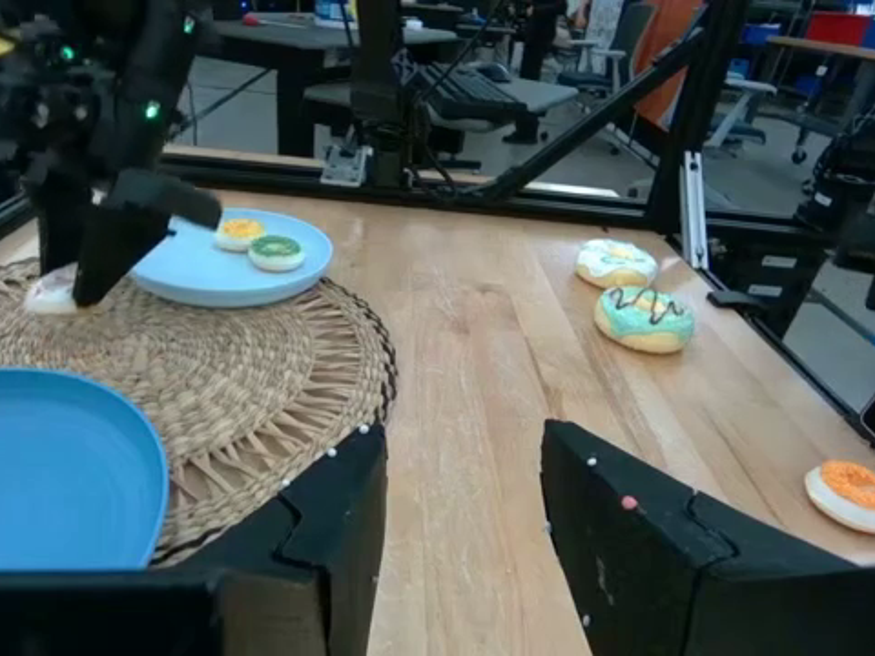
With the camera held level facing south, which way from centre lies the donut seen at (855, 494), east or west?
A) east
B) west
B)

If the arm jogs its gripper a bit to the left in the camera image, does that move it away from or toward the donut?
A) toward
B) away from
B)

